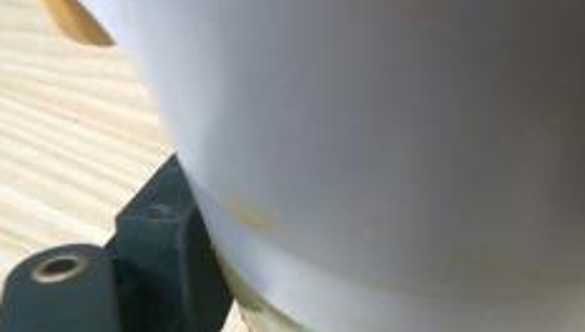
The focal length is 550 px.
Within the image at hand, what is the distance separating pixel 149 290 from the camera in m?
0.08

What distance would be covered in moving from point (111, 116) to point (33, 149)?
31mm

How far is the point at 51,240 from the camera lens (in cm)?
20.3

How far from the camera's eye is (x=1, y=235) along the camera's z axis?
0.21 m

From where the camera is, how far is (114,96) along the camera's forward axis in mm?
243

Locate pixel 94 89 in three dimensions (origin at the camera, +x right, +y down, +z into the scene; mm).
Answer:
(-84, -34, 247)

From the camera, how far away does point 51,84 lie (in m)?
0.25

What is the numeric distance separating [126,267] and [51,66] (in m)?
0.21

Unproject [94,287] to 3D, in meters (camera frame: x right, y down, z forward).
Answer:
(-0.022, 0.014, 0.068)

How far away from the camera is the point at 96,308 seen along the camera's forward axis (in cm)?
6.4

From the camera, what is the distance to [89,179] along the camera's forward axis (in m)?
0.22

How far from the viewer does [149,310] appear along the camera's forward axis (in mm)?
79
